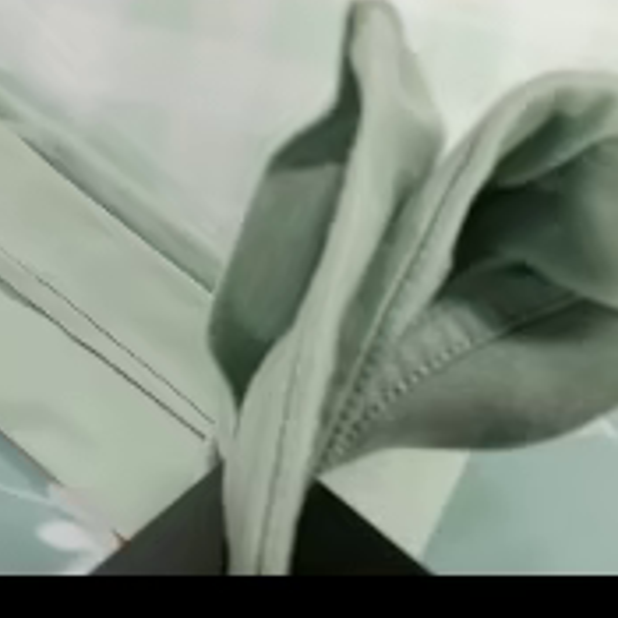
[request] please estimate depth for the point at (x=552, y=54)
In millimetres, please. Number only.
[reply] 431
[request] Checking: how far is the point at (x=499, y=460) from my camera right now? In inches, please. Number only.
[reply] 16.8
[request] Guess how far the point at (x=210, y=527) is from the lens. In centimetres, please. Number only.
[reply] 15.0
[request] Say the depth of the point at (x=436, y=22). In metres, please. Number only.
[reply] 0.434
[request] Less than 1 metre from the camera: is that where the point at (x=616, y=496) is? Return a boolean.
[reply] True
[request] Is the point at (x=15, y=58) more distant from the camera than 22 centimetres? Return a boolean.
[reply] True
